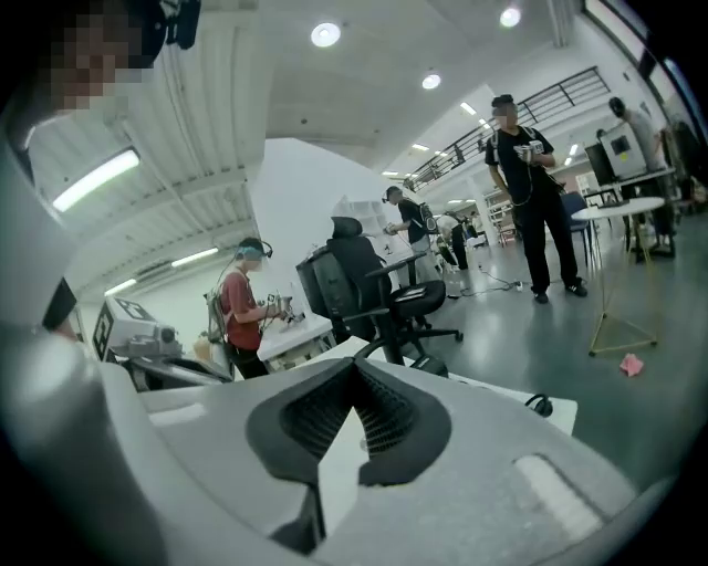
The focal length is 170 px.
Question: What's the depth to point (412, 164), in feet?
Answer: 15.7

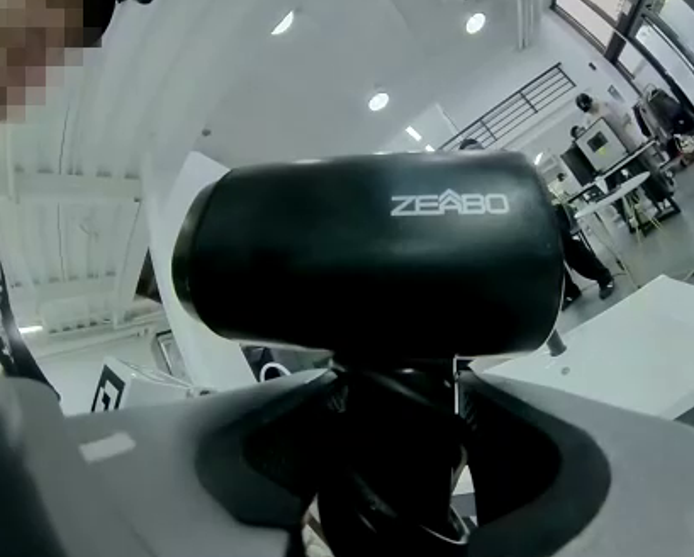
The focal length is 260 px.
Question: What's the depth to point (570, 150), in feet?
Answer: 6.0

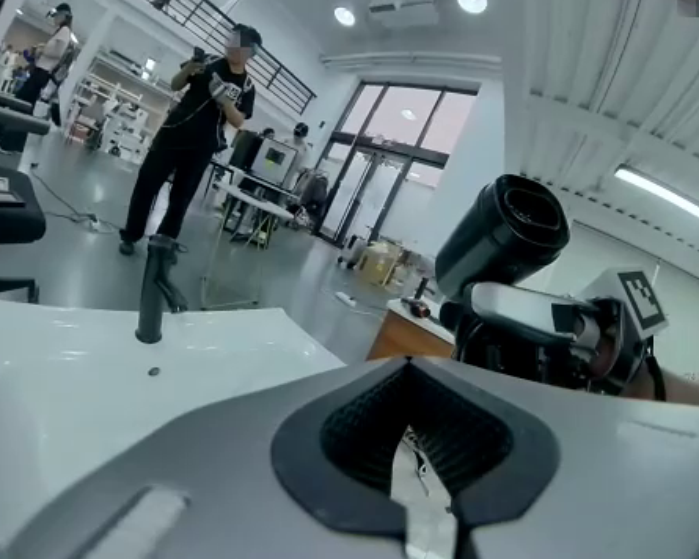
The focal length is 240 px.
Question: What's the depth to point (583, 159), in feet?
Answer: 5.3

